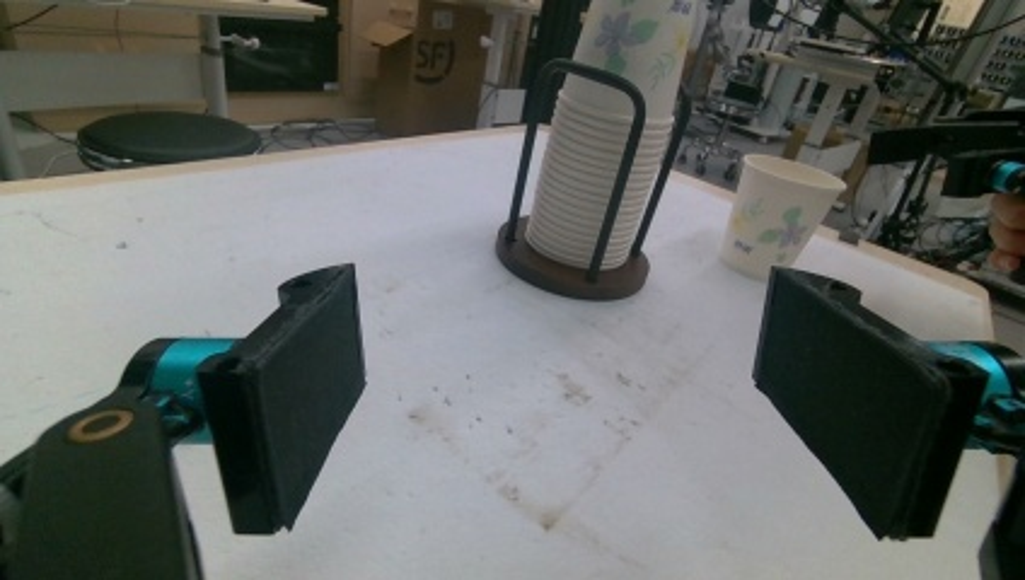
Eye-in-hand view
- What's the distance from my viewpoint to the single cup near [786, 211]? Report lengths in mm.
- About 374 millimeters.
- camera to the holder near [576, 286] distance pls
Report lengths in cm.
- The depth is 32.5 centimeters.
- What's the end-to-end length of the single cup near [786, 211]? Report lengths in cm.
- It's about 9.8 centimeters long.
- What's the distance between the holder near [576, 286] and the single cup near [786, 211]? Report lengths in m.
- ~0.173 meters
